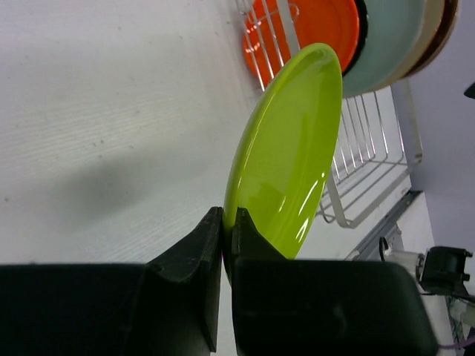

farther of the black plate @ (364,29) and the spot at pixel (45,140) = The black plate @ (364,29)
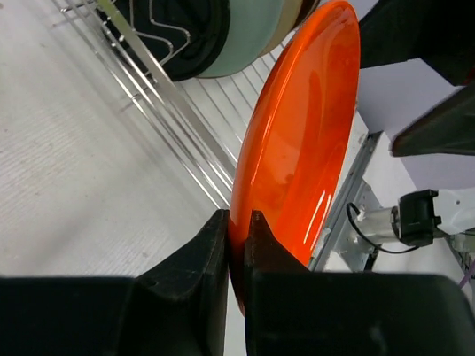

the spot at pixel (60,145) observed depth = 347mm
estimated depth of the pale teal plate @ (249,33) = 380mm
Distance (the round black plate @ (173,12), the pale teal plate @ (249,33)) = 83mm
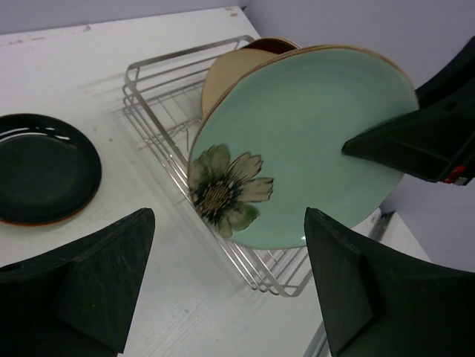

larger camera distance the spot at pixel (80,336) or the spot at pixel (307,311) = The spot at pixel (307,311)
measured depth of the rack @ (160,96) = 533mm
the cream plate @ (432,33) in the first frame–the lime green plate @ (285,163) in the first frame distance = 336mm
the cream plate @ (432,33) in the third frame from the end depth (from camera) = 379mm
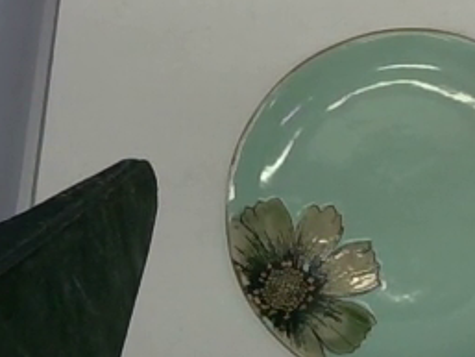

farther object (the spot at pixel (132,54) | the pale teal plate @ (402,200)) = The spot at pixel (132,54)
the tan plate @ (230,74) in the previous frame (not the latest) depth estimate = 489mm
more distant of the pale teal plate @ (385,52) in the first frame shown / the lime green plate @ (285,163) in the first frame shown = The pale teal plate
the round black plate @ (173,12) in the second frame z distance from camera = 366mm
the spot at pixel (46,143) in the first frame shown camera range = 263mm
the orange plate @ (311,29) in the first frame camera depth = 362mm
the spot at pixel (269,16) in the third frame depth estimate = 799mm
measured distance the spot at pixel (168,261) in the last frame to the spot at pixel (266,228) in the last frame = 66mm
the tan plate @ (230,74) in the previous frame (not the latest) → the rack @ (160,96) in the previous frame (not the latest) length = 139mm
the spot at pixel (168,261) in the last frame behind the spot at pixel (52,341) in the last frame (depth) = 336mm
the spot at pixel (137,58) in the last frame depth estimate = 490mm
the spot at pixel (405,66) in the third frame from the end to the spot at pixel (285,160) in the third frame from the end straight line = 669mm
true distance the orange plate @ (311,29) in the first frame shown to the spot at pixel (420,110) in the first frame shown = 546mm
